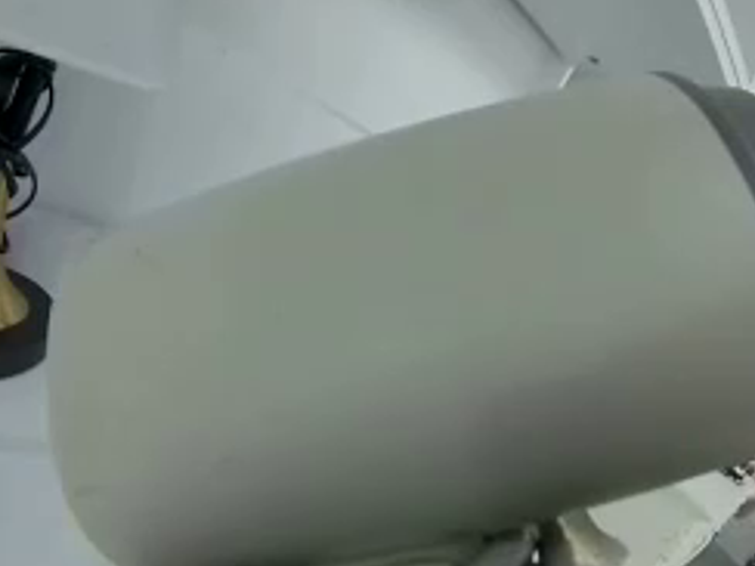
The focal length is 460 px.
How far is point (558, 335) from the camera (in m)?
0.07
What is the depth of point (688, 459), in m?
0.08
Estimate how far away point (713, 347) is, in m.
0.07
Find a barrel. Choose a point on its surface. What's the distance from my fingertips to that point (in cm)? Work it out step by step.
Where the fingertips would meet: pixel (447, 551), depth ≈ 11.0 cm
Barrel: pixel (440, 332), depth ≈ 6.9 cm
Ahead = object depth - fingertip depth = 6.9 - 11.0 = -4.1 cm
Right of the fingertips ≈ -0.4 cm
Down from the fingertips ≈ -5.4 cm
Distance = √(ahead² + right² + down²) = √((-4.1)² + (-0.4)² + (-5.4)²) = 6.8 cm
